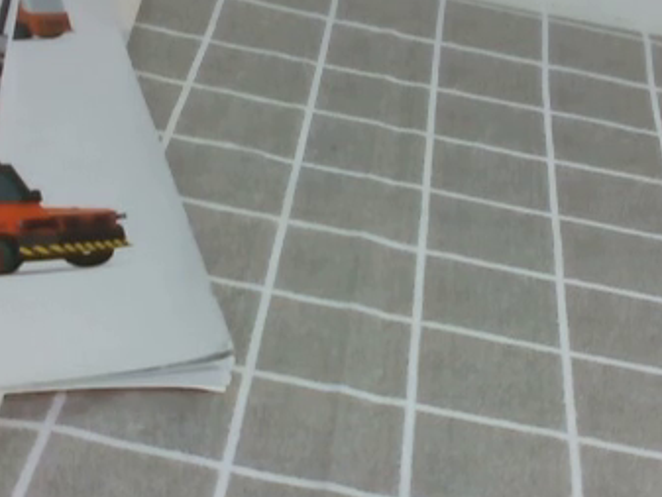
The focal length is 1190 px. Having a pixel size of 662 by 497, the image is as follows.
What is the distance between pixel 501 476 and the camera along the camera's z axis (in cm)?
32.8

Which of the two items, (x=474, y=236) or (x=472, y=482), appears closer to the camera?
(x=472, y=482)

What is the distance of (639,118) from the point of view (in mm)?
508

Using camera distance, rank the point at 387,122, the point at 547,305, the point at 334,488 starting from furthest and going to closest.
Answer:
the point at 387,122 > the point at 547,305 > the point at 334,488

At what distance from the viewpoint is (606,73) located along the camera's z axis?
535mm

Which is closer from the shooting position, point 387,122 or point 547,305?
point 547,305

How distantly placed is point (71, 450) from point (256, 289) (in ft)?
0.29

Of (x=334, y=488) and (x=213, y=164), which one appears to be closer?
(x=334, y=488)

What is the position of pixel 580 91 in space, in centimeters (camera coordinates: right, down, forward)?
(10.6, -6.6, 51.8)

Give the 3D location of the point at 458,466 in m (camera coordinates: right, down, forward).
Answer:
(0.035, 0.061, 0.328)

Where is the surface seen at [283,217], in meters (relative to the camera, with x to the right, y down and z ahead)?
(-0.016, -0.011, 0.404)

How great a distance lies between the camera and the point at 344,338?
360mm

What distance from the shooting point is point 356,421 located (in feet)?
1.09

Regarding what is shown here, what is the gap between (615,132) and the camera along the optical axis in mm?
495

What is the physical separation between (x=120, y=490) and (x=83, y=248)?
3.47 inches

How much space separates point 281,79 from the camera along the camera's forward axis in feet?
1.56

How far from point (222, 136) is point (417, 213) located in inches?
3.00

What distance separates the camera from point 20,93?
0.42 metres

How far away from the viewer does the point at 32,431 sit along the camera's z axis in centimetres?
30.6

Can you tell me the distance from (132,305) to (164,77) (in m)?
0.14

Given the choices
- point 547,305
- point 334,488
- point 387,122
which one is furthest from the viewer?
point 387,122

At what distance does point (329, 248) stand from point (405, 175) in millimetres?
58
